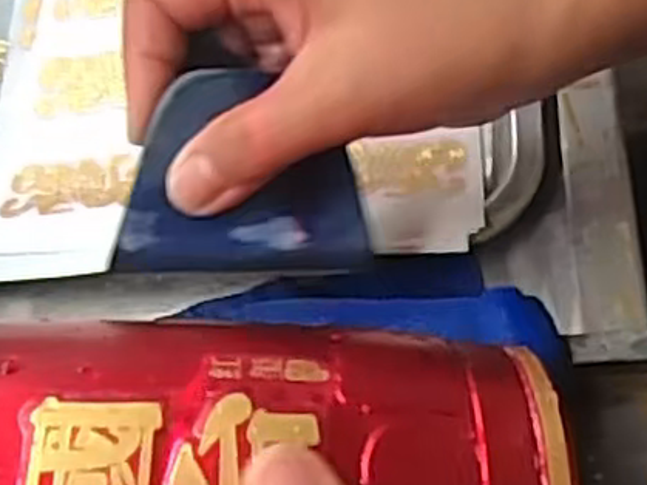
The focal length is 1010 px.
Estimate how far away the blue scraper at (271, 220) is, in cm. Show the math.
Edges: (113, 252), (373, 252)
Actual size ≈ 7.6 cm
Size in the image = 373 - 113 = 260 px
Depth = focal length × actual size / size in the image = 1010 × 7.6 / 260 = 29.5 cm
